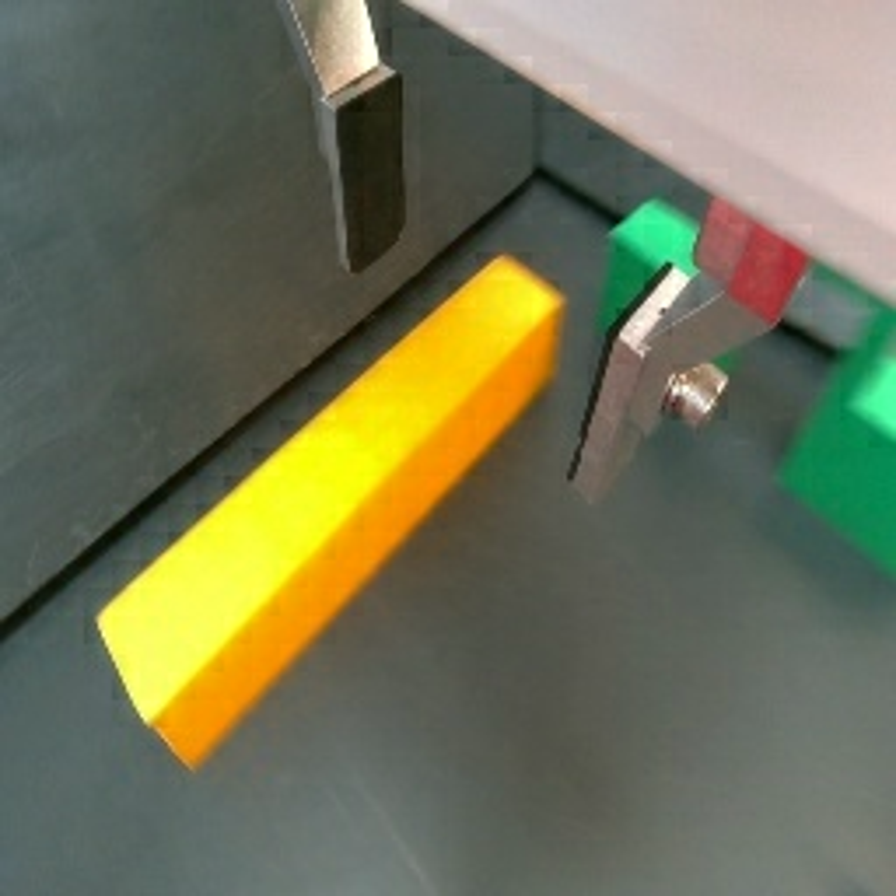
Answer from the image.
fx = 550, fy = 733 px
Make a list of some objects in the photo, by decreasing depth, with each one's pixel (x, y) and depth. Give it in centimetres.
- green block: [656, 236], 24.8 cm
- green block: [841, 463], 21.1 cm
- yellow rectangular block: [194, 642], 17.2 cm

